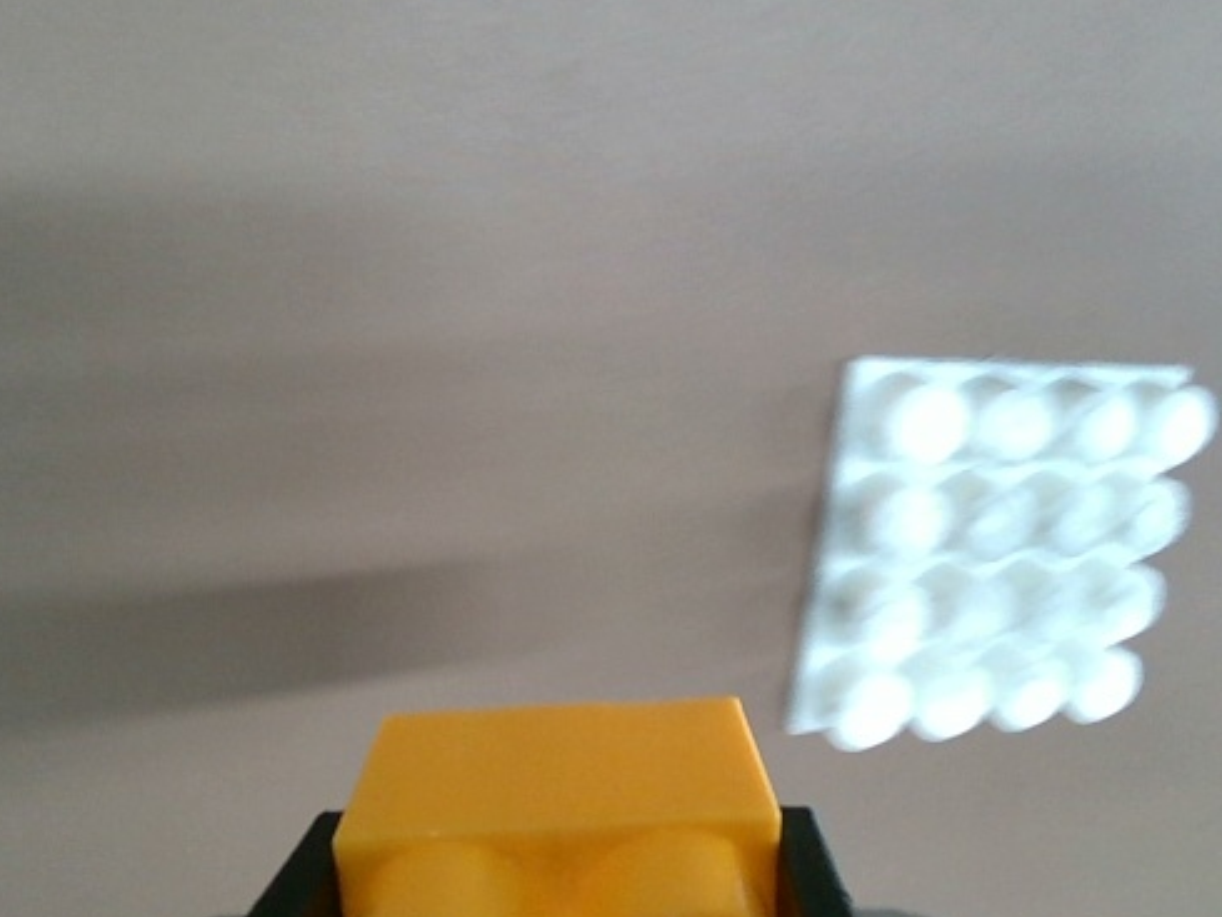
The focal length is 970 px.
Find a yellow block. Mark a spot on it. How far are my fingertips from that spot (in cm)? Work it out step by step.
Where the fingertips would meet: at (569, 849), depth ≈ 16.4 cm
Yellow block: at (561, 810), depth ≈ 13.8 cm
Forward = object depth − fingertip depth = 13.8 − 16.4 = -2.6 cm
Right of the fingertips ≈ 0.0 cm
Down from the fingertips ≈ -1.6 cm
Straight-line distance = √(forward² + right² + down²) = √((-2.6)² + 0.0² + (-1.6)²) = 3.1 cm
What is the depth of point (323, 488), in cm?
25.5
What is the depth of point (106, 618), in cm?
24.9
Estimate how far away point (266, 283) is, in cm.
23.4
